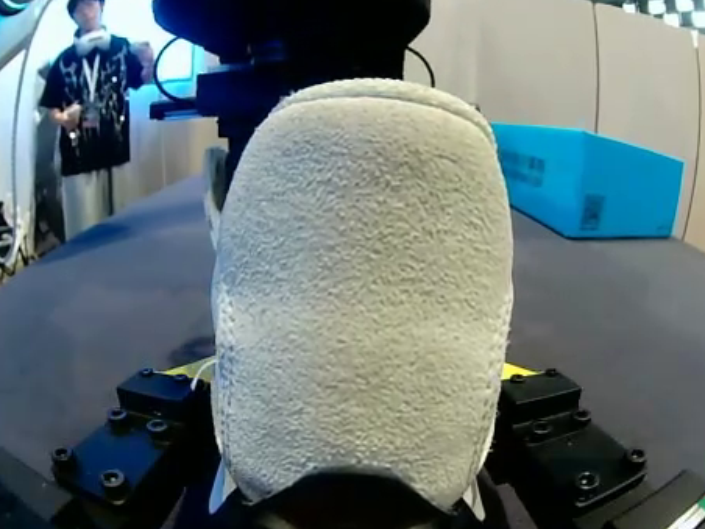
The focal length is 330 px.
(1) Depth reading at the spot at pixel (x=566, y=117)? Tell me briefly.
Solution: 145.1 centimetres or so.
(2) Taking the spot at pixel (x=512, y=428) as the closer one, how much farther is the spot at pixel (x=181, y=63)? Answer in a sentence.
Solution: It's 140.0 centimetres deeper.
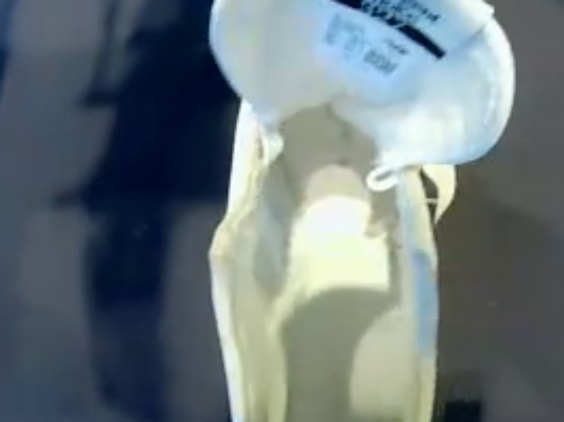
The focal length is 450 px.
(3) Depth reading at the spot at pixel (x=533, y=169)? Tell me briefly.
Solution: 22.7 centimetres or so.
